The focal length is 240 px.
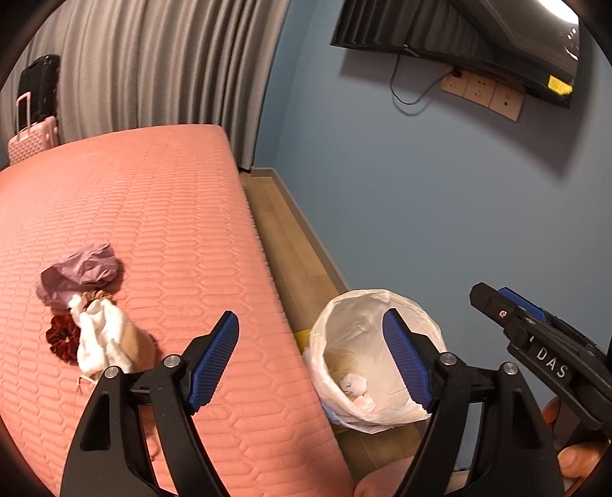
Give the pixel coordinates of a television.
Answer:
(470,34)

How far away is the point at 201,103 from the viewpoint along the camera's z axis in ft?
3.830

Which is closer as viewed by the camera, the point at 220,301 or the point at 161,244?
the point at 220,301

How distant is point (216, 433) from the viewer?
0.632 feet

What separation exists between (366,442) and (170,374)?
2.778 ft

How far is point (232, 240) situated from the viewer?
1.423 ft

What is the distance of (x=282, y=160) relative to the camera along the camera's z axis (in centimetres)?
158.6

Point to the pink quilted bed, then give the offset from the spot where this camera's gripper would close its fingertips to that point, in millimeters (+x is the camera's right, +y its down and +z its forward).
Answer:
(160, 213), offset (-326, -113, 300)

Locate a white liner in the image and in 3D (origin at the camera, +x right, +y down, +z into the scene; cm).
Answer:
[346,317], at (6.5, 12.5, 42.4)

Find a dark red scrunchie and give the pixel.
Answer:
(61,337)

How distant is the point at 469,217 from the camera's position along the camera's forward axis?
51.2cm

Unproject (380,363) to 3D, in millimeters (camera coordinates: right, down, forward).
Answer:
(161, 264, 487)

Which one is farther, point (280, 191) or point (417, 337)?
point (280, 191)

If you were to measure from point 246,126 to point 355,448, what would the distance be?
189.9 centimetres

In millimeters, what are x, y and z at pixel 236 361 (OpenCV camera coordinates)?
(-97, 145, 272)

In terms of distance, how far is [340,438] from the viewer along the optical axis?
594 mm

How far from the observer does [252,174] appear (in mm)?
1714

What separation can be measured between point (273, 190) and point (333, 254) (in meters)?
0.761

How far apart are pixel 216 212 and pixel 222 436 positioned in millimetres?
428

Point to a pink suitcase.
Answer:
(32, 138)

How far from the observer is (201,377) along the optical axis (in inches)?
2.66

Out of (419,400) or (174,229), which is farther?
(174,229)

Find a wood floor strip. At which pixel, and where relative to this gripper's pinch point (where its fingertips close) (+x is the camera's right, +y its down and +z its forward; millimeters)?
[279, 237], offset (-176, -103, 1136)
